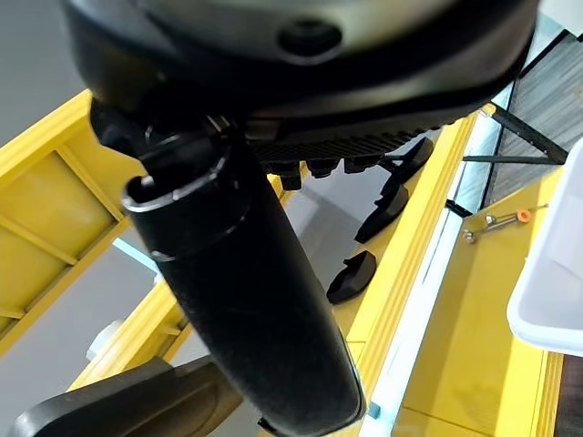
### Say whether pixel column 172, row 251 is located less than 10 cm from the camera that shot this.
Yes.

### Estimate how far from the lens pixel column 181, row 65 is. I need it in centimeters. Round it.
Around 5 cm.

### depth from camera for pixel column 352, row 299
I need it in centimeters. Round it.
It's about 71 cm away.

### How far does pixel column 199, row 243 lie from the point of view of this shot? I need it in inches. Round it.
3 in or so.

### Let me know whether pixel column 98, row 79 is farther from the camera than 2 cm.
Yes.

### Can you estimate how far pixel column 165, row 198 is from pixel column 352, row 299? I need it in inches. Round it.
It's about 27 in.

